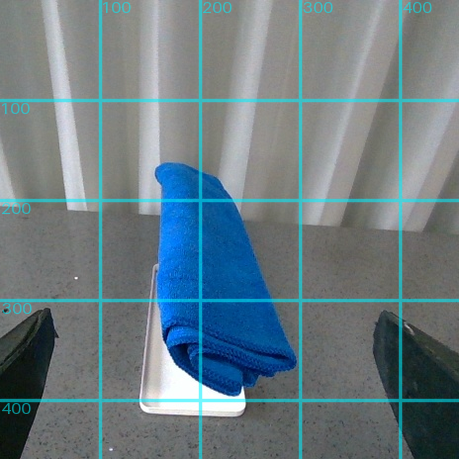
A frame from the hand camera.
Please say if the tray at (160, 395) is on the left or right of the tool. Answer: left
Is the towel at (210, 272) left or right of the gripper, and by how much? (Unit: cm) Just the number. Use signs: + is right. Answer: 2.4
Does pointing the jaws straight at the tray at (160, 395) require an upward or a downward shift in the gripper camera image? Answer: down
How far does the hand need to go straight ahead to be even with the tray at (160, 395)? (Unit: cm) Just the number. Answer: 19.5
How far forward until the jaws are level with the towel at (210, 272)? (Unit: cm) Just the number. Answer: 21.6
